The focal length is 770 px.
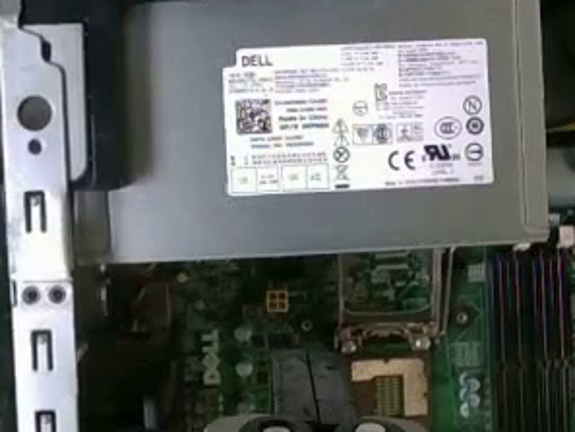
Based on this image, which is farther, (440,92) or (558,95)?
(558,95)

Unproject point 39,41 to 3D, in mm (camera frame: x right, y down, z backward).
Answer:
(-67, -47, -201)

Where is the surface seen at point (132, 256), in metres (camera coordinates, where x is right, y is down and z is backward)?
(-0.045, 0.012, -0.223)

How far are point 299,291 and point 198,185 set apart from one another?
6.25 inches

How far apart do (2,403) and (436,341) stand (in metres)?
0.20

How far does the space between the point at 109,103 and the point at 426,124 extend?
91 mm

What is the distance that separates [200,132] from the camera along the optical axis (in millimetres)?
220

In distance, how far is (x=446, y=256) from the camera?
0.36m

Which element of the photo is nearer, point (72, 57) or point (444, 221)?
point (72, 57)

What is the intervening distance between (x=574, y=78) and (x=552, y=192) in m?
0.06

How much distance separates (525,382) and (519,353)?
0.048 ft

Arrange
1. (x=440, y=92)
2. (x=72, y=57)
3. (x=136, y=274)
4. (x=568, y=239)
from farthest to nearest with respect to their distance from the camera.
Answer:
(x=568, y=239), (x=136, y=274), (x=440, y=92), (x=72, y=57)

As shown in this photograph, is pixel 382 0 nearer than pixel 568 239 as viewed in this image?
Yes

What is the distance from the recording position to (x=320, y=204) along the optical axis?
0.23 metres

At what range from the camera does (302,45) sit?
22.0 centimetres

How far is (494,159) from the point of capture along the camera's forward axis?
22.6 centimetres

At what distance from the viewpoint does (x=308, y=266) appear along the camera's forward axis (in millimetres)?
370

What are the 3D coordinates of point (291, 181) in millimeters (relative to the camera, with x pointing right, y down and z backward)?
(1, -10, -224)

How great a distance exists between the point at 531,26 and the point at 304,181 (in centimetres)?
8.1

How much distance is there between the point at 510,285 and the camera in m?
0.37

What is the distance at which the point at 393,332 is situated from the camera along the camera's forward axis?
371 millimetres

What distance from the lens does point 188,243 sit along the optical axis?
224 millimetres

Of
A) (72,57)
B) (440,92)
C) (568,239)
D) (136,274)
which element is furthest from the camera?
(568,239)
